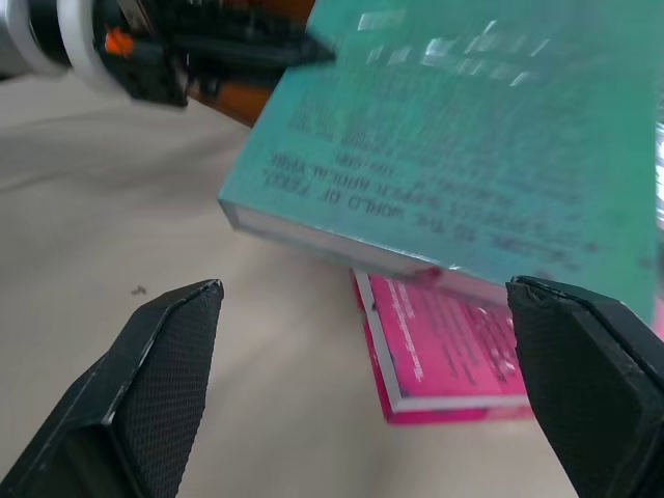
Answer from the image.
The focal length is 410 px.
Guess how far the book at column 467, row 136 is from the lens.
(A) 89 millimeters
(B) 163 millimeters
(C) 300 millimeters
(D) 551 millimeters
(B) 163 millimeters
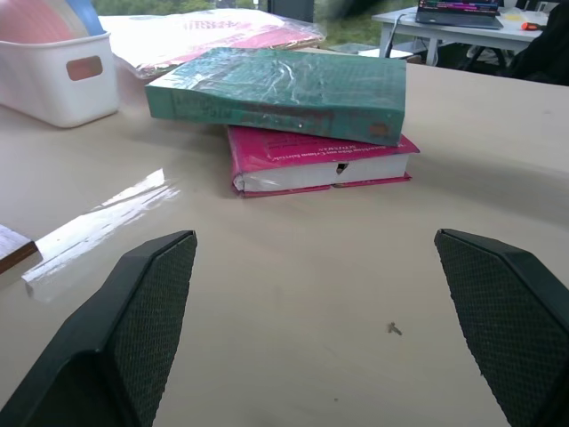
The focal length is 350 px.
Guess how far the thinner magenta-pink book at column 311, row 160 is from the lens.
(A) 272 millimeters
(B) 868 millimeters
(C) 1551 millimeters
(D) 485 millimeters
(A) 272 millimeters
